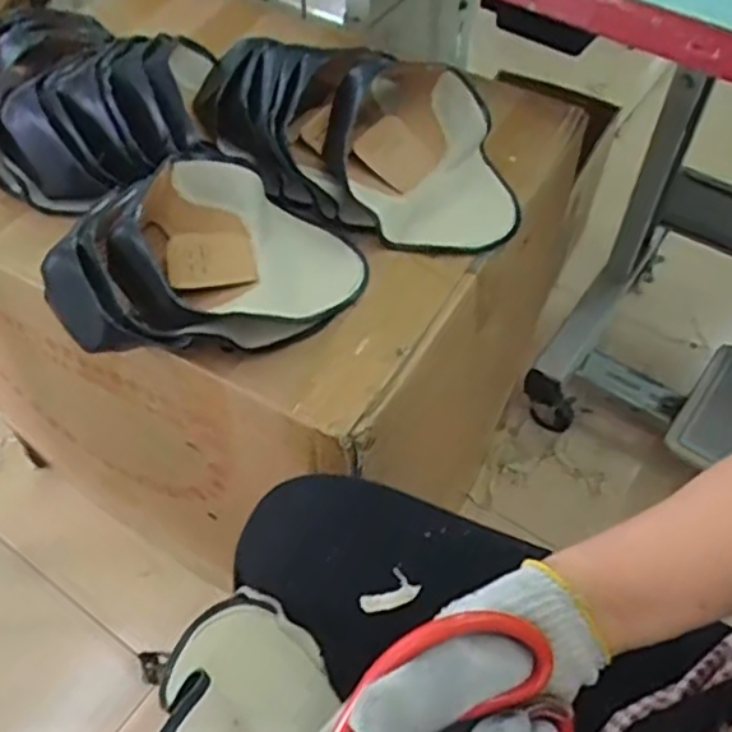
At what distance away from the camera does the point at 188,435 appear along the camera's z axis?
0.730m

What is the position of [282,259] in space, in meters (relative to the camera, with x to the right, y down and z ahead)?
(-0.077, -0.098, 0.699)

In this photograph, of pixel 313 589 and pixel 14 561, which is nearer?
pixel 313 589

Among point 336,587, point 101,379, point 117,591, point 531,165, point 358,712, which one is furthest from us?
point 117,591

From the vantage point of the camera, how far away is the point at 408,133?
2.427ft

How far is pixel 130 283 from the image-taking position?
1.994 feet

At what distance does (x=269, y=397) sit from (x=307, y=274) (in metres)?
0.143

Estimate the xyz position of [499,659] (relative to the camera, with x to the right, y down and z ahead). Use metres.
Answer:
(0.060, 0.132, 0.342)

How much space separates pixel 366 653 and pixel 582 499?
33.15 inches

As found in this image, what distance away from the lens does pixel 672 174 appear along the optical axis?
1174 mm

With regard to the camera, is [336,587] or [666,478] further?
[666,478]

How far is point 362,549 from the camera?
1.573 feet

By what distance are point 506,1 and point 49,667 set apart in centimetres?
104.4

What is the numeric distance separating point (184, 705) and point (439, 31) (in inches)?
47.01

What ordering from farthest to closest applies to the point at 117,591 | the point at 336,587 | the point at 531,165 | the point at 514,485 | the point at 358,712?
1. the point at 514,485
2. the point at 117,591
3. the point at 531,165
4. the point at 336,587
5. the point at 358,712

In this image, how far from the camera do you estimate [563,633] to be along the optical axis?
1.183 feet

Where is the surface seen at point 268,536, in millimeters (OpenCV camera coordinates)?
(-64, 111, 497)

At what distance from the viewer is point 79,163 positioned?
0.677 metres

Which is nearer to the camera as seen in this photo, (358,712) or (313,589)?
(358,712)

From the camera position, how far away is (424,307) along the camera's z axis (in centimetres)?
67.8

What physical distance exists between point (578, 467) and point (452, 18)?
0.787 meters

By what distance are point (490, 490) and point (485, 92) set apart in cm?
68.8

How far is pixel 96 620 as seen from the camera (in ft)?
3.656
